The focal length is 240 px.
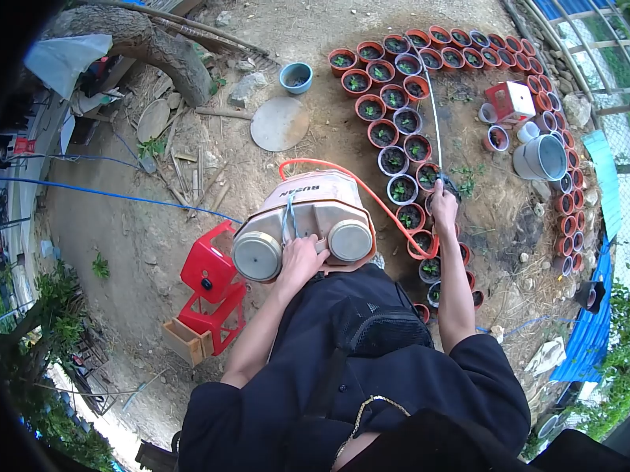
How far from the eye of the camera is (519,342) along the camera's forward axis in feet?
4.633

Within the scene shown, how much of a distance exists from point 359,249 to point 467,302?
0.285 metres

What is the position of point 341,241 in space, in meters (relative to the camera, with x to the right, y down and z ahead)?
(0.063, 0.013, 0.578)

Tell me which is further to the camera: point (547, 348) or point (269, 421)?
point (547, 348)

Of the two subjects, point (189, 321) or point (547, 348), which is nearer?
point (189, 321)

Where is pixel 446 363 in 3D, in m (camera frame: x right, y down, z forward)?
(0.173, 0.174, 0.259)

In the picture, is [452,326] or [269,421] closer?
[269,421]

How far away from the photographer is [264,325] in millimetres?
445

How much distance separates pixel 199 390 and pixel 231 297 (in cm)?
110.2

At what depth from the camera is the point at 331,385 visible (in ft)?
0.780

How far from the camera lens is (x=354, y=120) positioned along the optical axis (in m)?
1.321

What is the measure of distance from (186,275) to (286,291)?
81.5 cm

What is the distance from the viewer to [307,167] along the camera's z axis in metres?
1.411

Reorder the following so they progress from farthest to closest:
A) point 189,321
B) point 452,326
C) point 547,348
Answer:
point 547,348 → point 189,321 → point 452,326

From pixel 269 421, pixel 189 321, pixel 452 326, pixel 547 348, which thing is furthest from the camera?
pixel 547 348

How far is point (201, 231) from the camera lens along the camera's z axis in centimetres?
146.8

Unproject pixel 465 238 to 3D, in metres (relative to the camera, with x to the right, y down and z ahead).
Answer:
(0.974, 0.009, 1.368)

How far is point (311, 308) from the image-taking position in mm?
475

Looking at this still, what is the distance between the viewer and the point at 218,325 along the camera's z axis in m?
1.161

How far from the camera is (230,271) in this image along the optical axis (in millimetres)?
1086

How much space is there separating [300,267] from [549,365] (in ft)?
10.210

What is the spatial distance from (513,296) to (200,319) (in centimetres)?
214.4

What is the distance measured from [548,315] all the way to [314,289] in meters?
2.318
